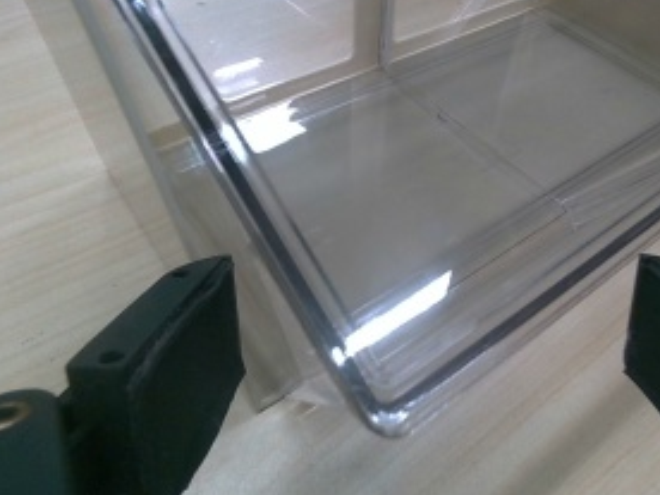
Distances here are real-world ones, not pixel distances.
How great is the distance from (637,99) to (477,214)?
12.5cm

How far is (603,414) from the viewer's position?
150 mm

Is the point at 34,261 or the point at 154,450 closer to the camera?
the point at 154,450

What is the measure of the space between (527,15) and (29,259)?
0.935 feet

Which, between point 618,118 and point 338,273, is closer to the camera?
point 338,273

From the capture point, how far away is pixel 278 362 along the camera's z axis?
0.517ft

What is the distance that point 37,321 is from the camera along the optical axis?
7.02 inches

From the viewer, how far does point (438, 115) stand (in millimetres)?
239

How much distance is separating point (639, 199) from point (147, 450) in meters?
0.209

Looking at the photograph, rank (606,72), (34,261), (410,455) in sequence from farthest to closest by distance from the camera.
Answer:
(606,72)
(34,261)
(410,455)

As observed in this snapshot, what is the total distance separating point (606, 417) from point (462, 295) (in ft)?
0.193

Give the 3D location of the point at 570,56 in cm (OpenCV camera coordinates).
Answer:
(13.1, -10.5, 27.1)

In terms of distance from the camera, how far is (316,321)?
0.254 feet

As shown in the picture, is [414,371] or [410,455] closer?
[414,371]

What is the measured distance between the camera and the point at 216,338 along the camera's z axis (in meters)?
0.088

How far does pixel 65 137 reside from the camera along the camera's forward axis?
0.235 meters

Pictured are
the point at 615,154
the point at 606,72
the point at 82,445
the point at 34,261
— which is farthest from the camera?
the point at 606,72

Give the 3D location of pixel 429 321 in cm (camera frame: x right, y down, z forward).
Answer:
(3.4, 2.5, 17.2)

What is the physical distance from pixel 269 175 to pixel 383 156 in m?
0.049

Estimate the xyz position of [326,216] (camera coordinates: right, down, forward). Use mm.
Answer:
(-1, -12, 201)

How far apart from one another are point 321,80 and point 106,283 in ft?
0.454

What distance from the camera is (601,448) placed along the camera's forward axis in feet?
0.474

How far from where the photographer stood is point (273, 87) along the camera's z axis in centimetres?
25.3
